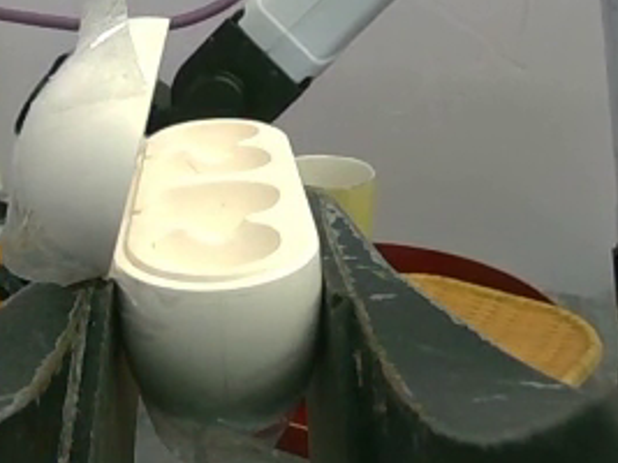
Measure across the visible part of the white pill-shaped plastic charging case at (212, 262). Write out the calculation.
Physical size ≈ 4.7 cm
Edge pixels: (98, 75), (296, 399)
Size in pixels = √((296 − 98)² + (399 − 75)²) = 380 px
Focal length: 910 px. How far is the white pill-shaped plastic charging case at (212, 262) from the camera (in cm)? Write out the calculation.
Distance from the camera = focal length × physical size / size in pixels = 910 × 4.7 / 380 = 11.3 cm
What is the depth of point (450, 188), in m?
0.860
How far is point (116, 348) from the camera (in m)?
0.100
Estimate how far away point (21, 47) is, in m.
1.033
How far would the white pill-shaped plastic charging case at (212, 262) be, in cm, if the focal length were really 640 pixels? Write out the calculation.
Distance from the camera = focal length × physical size / size in pixels = 640 × 4.7 / 380 = 7.9 cm
